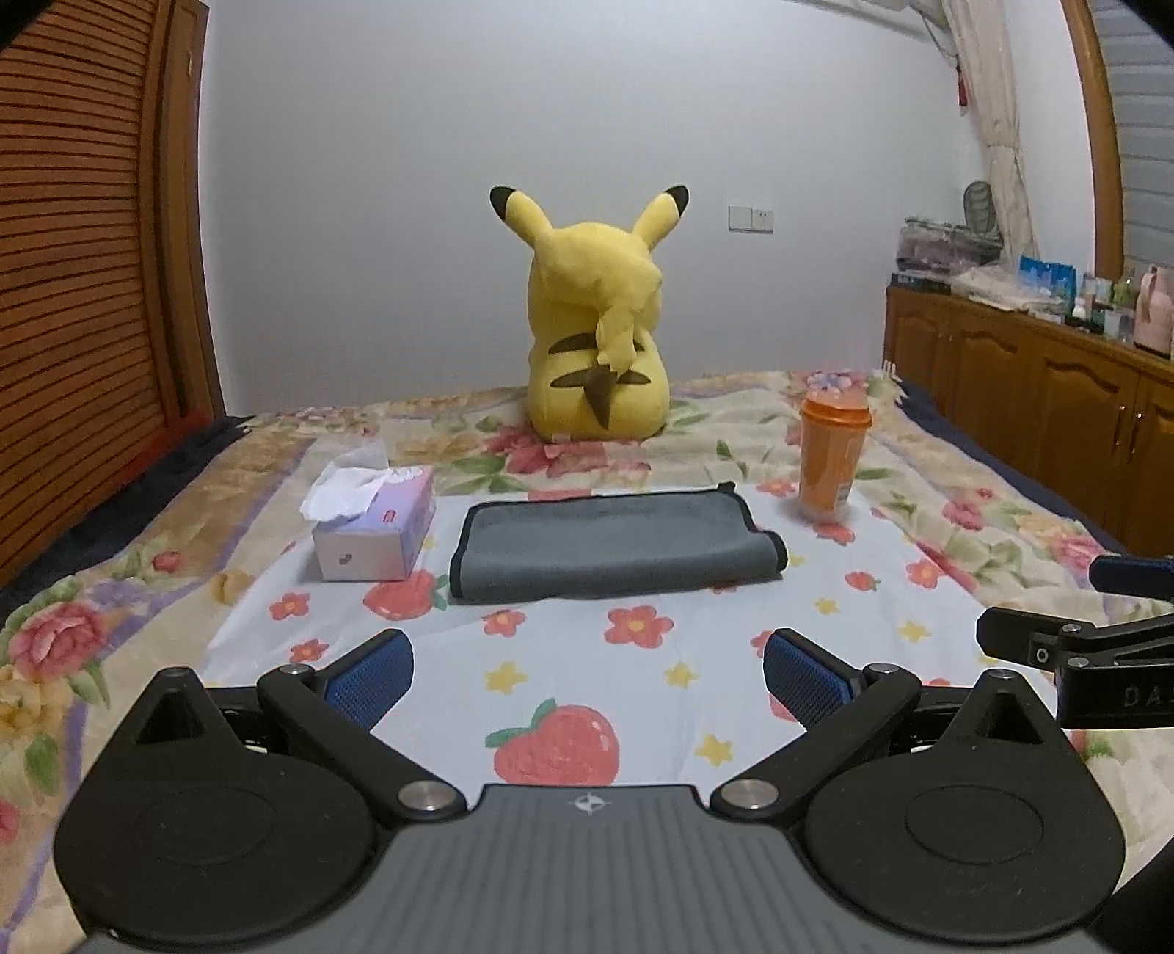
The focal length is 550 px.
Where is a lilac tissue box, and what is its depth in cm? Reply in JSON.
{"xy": [376, 544], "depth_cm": 46.9}
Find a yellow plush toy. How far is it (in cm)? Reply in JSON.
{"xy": [593, 303], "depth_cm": 77.4}
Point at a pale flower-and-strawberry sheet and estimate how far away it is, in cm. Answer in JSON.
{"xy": [947, 541], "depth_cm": 55.8}
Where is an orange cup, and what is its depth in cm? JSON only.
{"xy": [837, 422], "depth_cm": 52.2}
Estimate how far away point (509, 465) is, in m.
0.789
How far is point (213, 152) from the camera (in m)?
1.289
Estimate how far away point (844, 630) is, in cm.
40.9
